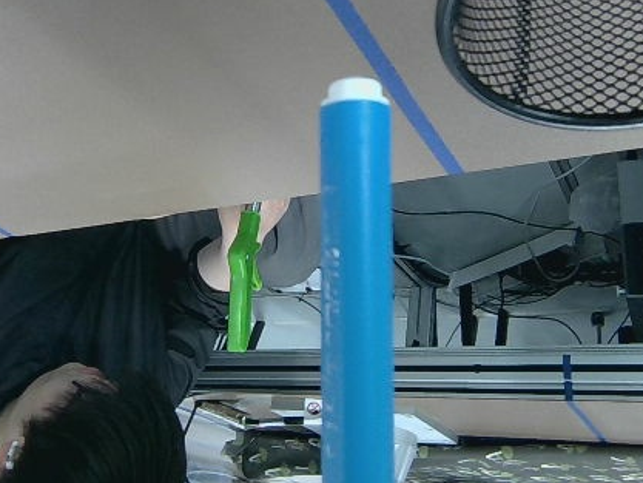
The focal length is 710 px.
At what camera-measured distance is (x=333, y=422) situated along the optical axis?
136 millimetres

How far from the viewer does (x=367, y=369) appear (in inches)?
5.22

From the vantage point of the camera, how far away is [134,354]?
1.045 m

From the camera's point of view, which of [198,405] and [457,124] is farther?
[198,405]

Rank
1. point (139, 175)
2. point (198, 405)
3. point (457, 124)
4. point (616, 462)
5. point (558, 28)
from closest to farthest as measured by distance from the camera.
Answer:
point (558, 28)
point (457, 124)
point (139, 175)
point (616, 462)
point (198, 405)

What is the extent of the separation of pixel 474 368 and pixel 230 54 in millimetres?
739

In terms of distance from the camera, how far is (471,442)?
48.40 inches

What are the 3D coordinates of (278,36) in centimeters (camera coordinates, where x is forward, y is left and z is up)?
(34.4, 2.1, 10.1)

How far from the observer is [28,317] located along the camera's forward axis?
3.131ft

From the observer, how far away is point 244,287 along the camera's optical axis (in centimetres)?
81.3

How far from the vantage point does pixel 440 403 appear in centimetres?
103.8

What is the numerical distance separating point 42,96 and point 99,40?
0.262ft

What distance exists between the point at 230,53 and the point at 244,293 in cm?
47.7

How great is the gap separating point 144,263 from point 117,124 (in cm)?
67.3

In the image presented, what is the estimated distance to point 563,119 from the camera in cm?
21.6

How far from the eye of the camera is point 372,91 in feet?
0.414

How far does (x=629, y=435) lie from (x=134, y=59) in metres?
0.932

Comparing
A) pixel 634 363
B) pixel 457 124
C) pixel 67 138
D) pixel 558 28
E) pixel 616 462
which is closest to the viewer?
pixel 558 28

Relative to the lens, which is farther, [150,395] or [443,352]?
[443,352]

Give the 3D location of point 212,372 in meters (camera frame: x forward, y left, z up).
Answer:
(1.220, 0.186, -0.221)

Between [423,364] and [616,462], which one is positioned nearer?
[423,364]

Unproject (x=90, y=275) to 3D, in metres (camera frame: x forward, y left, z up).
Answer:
(1.040, 0.340, -0.050)

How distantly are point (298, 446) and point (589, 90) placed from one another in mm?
1282
